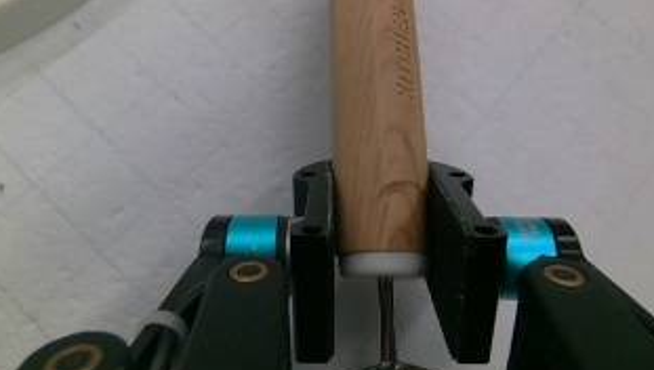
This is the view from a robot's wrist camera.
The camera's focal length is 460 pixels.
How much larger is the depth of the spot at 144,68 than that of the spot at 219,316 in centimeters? 6.3
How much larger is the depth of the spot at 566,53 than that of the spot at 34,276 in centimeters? 3.9
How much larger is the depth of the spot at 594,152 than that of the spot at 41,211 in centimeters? 2.5
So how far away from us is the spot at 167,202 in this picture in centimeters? 11.5
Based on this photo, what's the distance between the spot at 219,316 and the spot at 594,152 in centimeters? 12.3
